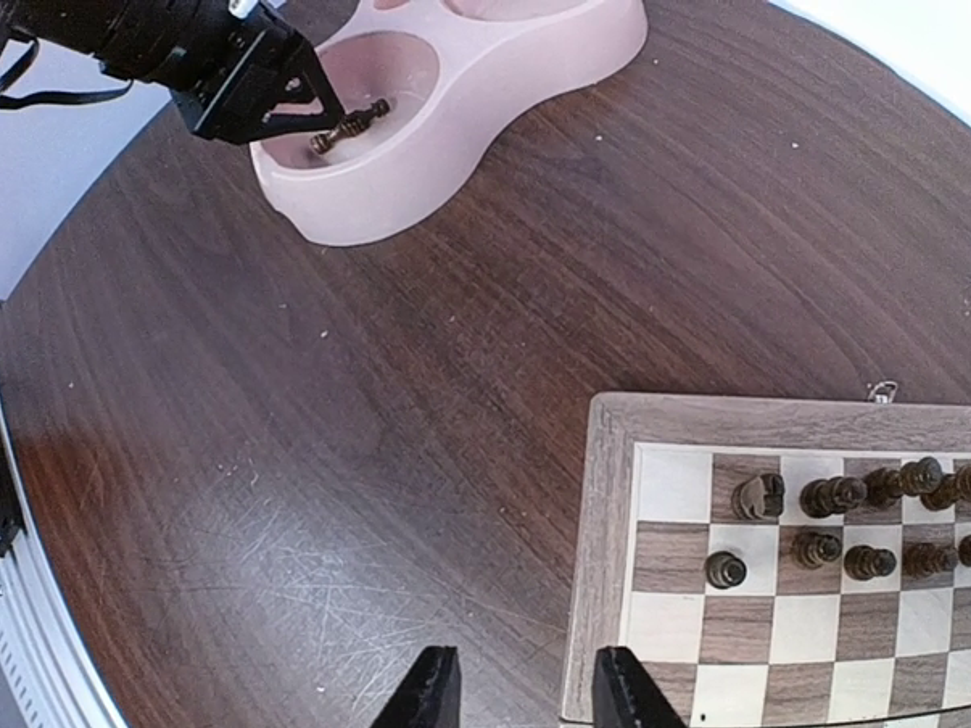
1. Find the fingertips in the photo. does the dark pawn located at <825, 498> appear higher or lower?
higher
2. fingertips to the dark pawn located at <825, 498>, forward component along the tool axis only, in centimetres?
8.8cm
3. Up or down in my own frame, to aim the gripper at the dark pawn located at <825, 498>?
down
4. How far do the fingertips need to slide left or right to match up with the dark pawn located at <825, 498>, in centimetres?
right 11.6cm
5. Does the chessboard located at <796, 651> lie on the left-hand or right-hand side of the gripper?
right
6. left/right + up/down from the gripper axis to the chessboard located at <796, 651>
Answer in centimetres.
right 11.4cm, then down 9.1cm
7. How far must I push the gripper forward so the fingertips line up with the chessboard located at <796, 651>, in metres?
0.066m
